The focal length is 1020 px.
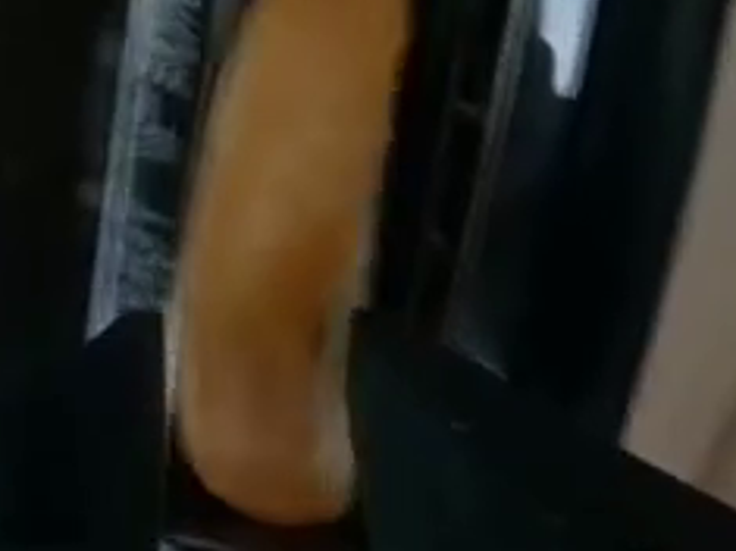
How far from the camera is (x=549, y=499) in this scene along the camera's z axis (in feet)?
0.228

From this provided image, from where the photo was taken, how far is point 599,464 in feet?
0.245

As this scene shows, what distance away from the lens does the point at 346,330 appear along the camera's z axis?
111 millimetres

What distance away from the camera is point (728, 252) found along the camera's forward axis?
263mm

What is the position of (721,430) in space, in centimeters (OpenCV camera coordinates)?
(8.6, 3.8, 27.6)

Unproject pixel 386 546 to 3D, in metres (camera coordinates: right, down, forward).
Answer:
(0.001, 0.024, 0.095)

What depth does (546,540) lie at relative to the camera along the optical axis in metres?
0.066

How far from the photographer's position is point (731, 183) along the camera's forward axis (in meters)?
0.258

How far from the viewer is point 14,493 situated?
0.064 metres

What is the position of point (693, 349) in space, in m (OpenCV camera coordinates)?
(0.078, 0.017, 0.270)

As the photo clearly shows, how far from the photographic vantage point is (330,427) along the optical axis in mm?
116

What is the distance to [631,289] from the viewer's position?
0.437 feet
